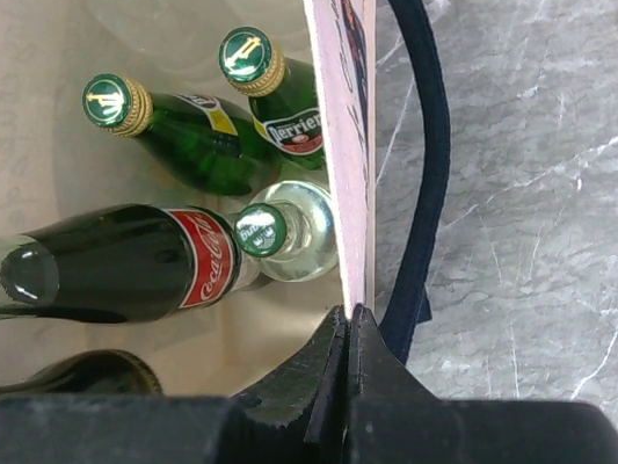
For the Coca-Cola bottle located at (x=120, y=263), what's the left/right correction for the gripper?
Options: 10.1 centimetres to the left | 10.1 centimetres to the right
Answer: 10.1 centimetres to the left
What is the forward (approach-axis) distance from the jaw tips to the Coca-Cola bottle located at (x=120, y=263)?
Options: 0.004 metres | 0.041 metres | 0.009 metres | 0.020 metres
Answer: 0.041 metres
